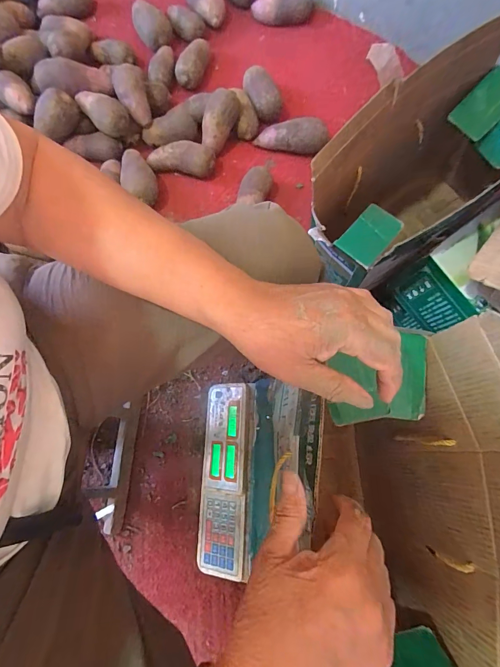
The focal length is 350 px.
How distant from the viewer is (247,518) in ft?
1.910

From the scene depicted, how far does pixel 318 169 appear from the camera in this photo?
48.1 cm

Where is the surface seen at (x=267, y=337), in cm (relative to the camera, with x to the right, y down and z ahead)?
(1.1, 0.3, 22.6)

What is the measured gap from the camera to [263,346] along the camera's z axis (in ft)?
0.750

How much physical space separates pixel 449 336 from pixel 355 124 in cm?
31.1

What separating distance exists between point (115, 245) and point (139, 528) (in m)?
0.573

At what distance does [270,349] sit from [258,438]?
1.336 feet

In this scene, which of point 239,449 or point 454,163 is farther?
point 454,163

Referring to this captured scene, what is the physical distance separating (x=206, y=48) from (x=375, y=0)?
442 millimetres

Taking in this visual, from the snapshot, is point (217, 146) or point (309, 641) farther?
point (217, 146)

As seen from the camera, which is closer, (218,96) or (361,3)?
(218,96)

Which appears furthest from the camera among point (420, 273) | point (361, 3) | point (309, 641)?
point (361, 3)

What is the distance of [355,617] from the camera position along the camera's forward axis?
0.192 m

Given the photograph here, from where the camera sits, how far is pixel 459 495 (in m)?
0.381

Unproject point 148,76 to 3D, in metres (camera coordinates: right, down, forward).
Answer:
(-0.252, -0.637, 0.866)

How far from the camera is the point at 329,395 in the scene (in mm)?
234

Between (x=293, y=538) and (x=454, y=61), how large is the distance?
2.039ft

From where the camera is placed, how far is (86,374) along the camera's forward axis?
13.81 inches

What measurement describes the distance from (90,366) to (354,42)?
110.4cm

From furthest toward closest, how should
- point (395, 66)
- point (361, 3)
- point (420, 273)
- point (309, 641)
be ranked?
1. point (361, 3)
2. point (420, 273)
3. point (395, 66)
4. point (309, 641)

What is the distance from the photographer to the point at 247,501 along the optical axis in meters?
0.588

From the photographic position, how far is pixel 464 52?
0.476m

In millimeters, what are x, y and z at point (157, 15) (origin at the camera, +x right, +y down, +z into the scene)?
(-230, -785, 867)
